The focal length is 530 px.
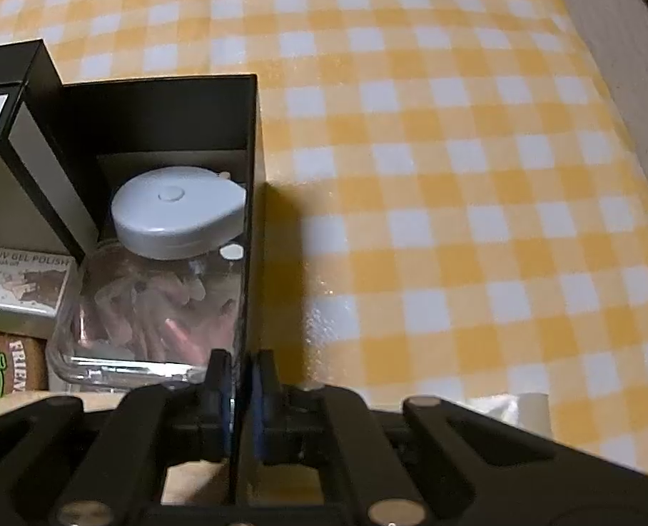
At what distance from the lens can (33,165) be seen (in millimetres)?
155

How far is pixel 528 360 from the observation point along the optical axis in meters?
0.21

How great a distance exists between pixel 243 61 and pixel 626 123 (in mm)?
226

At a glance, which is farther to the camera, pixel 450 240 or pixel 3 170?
pixel 450 240

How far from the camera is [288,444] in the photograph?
0.294ft

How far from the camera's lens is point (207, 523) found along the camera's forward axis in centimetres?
5.5

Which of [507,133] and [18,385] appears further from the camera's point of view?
[507,133]

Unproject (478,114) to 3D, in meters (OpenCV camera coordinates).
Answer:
(0.081, -0.074, 0.258)

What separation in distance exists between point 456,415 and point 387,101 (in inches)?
7.92

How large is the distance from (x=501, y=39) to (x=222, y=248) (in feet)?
0.68

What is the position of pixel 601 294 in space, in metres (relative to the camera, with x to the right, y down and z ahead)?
(0.129, 0.016, 0.222)

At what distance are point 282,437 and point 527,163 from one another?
0.21 metres

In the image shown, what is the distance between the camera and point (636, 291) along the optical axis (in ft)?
0.73

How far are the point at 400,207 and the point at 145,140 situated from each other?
0.373ft

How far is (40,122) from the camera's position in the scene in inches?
6.15

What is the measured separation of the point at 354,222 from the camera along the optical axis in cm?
22.9

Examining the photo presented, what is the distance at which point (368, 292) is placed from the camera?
21.6 centimetres

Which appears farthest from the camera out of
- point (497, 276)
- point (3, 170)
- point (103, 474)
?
point (497, 276)

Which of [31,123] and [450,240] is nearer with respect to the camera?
[31,123]

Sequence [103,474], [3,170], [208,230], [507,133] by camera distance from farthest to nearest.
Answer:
1. [507,133]
2. [208,230]
3. [3,170]
4. [103,474]

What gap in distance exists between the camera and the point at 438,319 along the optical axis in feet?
0.70

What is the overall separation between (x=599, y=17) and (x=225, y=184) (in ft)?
0.96

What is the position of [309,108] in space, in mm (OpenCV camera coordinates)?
(-6, -76, 254)
